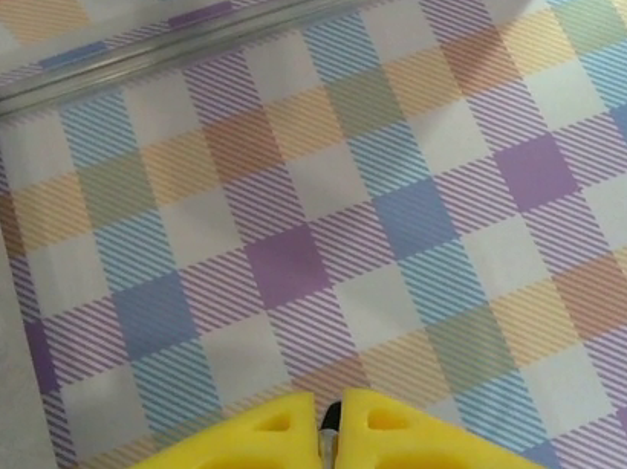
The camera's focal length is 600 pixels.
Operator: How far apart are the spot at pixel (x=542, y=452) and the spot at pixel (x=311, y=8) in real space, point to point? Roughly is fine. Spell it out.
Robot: Sixty-four centimetres
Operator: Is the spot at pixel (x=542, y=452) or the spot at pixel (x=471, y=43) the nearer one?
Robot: The spot at pixel (x=542, y=452)
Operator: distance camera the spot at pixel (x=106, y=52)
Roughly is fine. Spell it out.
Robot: Seventy-nine centimetres
